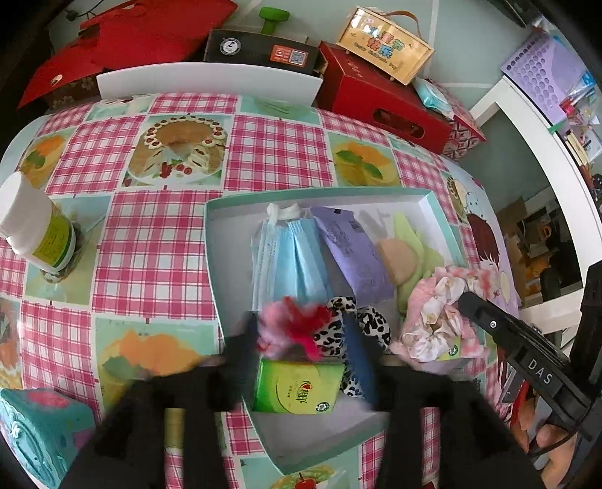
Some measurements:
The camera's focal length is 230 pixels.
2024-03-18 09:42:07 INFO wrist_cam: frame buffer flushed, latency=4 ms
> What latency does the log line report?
4 ms
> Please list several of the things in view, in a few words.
Tray, face mask, scrunchies, white bottle, tablecloth
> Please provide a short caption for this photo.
Gripper above assorted items on a table
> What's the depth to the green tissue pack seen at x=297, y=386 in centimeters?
15.1
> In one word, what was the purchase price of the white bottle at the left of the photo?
Unknown
